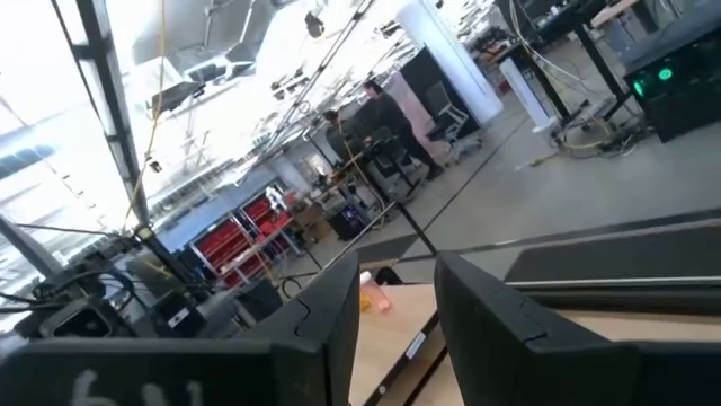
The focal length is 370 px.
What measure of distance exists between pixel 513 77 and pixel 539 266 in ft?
6.582

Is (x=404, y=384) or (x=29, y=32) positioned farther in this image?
(x=29, y=32)

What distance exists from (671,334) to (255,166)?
4.927 metres

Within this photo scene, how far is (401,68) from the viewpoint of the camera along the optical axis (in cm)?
492.2

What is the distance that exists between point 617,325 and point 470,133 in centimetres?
504.5

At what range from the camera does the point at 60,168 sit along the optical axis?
146.94 inches

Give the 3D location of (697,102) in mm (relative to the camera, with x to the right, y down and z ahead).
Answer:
(1884, -587, 2052)

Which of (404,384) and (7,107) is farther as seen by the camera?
(7,107)

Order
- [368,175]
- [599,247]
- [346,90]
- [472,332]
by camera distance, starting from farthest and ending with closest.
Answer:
[346,90] → [368,175] → [599,247] → [472,332]

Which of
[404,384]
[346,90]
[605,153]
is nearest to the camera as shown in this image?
[404,384]

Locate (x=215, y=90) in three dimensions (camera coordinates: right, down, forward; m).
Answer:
(-1.779, -1.371, 4.352)

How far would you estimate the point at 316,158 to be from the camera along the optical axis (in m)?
4.995

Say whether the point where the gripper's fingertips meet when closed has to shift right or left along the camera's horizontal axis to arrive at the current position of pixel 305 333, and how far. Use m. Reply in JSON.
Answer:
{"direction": "left", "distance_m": 0.020}

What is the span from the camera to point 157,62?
340.8cm

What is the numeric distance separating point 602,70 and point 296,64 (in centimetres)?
339.4

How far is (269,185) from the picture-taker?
4894 millimetres

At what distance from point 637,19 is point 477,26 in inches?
107.23

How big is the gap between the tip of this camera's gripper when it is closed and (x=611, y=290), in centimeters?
32.5

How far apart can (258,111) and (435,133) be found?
2.379 m

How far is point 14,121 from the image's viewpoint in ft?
10.387

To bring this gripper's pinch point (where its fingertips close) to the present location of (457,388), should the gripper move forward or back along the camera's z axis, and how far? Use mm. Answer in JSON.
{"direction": "forward", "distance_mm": 274}

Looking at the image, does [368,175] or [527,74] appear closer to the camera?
[527,74]

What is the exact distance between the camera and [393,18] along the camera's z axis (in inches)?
190.44

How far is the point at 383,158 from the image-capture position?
4.549 m

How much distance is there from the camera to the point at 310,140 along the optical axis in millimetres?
4991

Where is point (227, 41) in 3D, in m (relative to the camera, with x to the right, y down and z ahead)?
(-1.463, -1.746, 3.864)

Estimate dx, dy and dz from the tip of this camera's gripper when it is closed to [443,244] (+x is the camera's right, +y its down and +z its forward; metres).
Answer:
(0.661, 0.310, 3.030)
